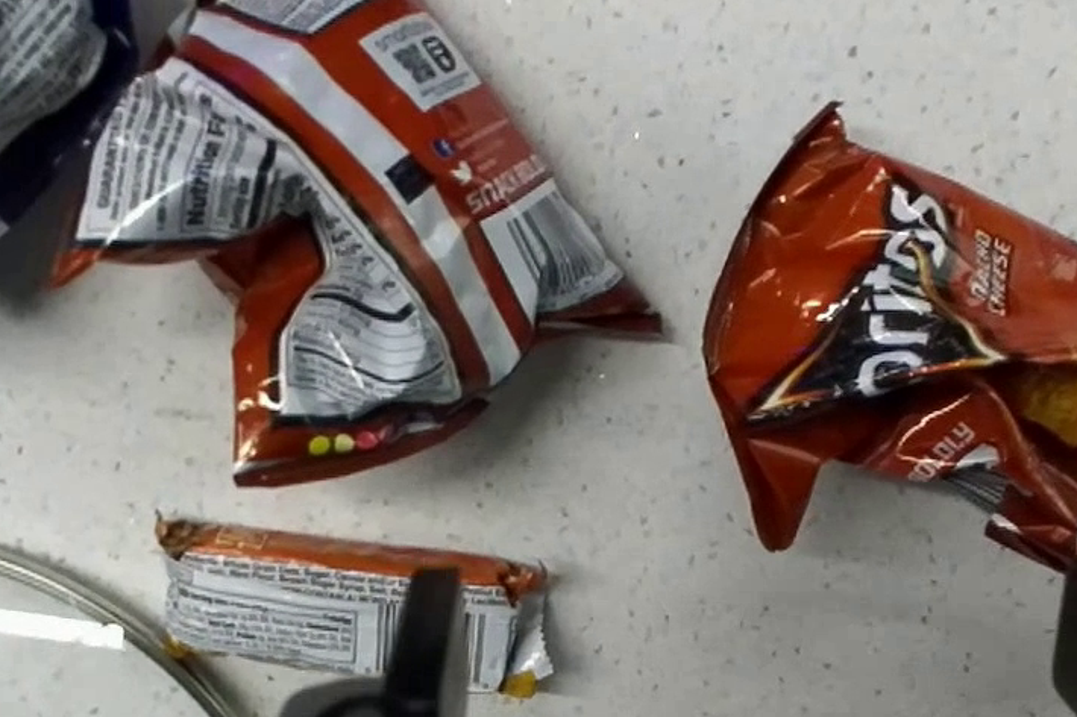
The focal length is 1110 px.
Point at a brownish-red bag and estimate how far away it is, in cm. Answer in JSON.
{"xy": [951, 352], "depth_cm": 27.9}
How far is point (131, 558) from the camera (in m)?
0.353
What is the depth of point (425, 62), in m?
0.295
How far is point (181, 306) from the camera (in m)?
0.334
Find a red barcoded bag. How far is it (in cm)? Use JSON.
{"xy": [319, 162], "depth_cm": 27.5}
